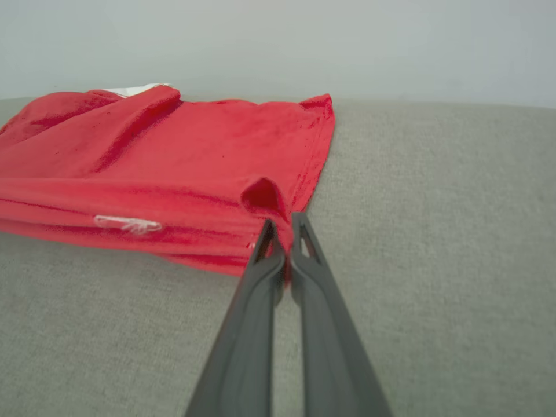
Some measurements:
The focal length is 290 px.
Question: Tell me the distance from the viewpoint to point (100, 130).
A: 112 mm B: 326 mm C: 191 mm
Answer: B

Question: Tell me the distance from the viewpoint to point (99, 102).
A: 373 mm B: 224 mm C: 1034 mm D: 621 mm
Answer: A

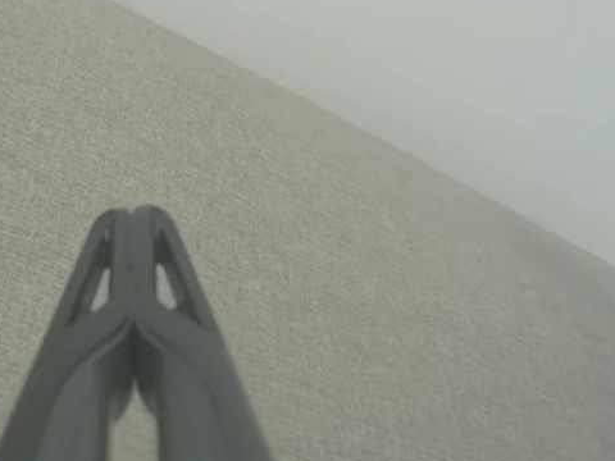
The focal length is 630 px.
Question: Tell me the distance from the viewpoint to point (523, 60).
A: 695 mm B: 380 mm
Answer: A

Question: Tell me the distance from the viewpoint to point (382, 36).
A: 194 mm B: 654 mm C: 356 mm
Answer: B

